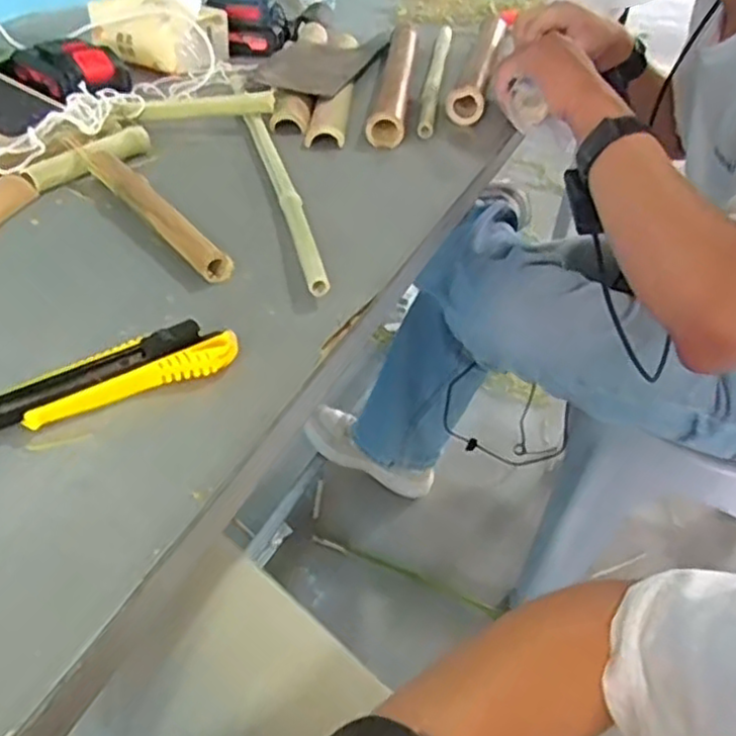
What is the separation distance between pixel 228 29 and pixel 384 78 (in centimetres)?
21.3

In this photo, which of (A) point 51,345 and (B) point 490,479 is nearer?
(A) point 51,345

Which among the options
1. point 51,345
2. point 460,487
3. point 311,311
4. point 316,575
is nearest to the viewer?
point 51,345

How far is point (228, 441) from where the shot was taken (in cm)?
35.5

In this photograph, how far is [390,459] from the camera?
1282 mm

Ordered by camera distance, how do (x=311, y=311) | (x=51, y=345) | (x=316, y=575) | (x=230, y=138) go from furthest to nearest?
(x=316, y=575) → (x=230, y=138) → (x=311, y=311) → (x=51, y=345)

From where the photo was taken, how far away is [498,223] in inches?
39.60

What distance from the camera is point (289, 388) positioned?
0.39m

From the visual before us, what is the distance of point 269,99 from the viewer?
0.68 meters

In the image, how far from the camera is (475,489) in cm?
140.6

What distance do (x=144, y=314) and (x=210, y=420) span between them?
107 millimetres

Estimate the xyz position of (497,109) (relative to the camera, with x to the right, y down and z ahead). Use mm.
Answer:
(133, -264, 731)

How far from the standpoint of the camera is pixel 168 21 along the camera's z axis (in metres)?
0.76

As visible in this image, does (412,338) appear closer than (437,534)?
Yes

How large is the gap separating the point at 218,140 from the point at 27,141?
173mm

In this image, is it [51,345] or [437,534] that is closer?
[51,345]

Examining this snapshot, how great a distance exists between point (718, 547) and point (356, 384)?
2.877ft

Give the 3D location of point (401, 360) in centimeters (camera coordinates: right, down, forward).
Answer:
(5.5, -1.2, 115.7)

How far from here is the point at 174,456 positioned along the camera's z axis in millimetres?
348

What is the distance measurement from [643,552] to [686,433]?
0.68 meters

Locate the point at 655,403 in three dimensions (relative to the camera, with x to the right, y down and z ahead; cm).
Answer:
(31.8, 4.0, 78.9)

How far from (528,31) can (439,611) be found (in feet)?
2.93

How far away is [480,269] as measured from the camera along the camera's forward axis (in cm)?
78.6
